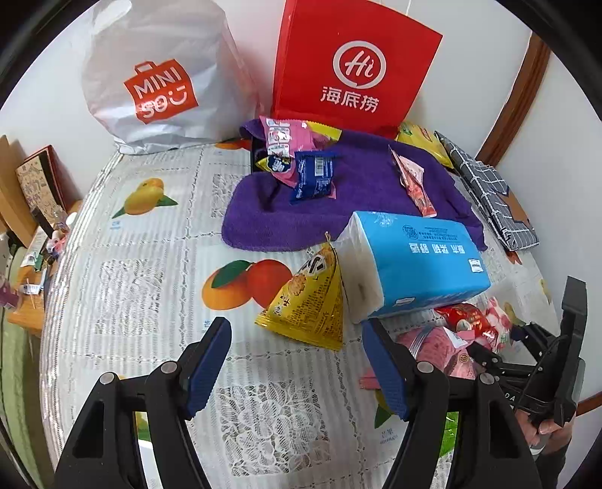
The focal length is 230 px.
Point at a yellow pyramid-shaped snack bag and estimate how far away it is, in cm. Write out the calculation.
Position in the image: (312, 301)
Edge pixels: (290, 278), (343, 322)
Size in the image = √((343 − 290)² + (322 − 278)²) = 69 px
True size ≈ 5.3 cm
Depth = focal length × true size ÷ size in the image = 230 × 5.3 ÷ 69 = 17.7 cm
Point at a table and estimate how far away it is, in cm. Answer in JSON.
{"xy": [124, 286], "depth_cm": 17.3}
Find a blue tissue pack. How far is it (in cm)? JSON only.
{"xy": [414, 260], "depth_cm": 17.0}
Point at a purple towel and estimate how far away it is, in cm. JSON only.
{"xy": [339, 203], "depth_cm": 27.0}
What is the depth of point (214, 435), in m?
0.126
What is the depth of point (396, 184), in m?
0.321
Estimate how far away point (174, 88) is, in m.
0.203
